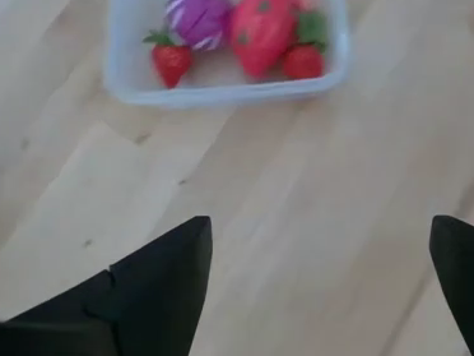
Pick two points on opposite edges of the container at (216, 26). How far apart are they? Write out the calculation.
Actual span ≈ 17.2 cm
Opposite edges: (109, 34), (347, 18)
Span in the image = √((347 - 109)² + (34 - 18)²) = 239 px
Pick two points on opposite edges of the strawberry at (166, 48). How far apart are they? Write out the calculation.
Actual span ≈ 4.1 cm
Opposite edges: (156, 31), (182, 74)
Span in the image = √((182 - 156)² + (74 - 31)²) = 50 px
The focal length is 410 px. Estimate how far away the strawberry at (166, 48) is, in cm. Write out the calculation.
Depth = focal length × actual span / span in the image = 410 × 4.1 / 50 = 33.6 cm
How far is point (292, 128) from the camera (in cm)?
33.0
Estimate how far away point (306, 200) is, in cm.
31.4
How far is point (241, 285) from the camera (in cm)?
30.0
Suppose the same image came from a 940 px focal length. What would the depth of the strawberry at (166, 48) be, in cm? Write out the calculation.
Depth = focal length × actual span / span in the image = 940 × 4.1 / 50 = 77.1 cm
